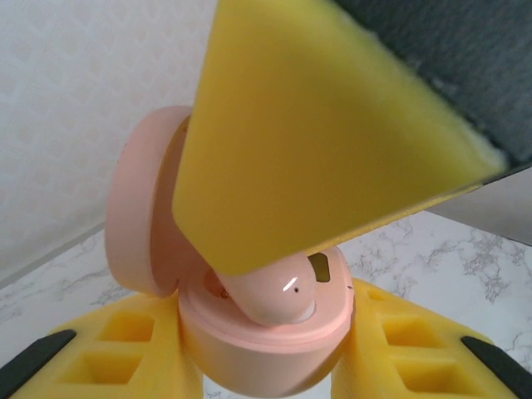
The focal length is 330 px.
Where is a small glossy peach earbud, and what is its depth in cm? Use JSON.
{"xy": [270, 301], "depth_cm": 5.3}
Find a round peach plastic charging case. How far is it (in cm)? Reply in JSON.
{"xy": [258, 366], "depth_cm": 5.7}
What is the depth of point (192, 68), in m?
0.680
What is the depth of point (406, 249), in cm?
56.2
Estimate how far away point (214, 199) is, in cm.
4.4
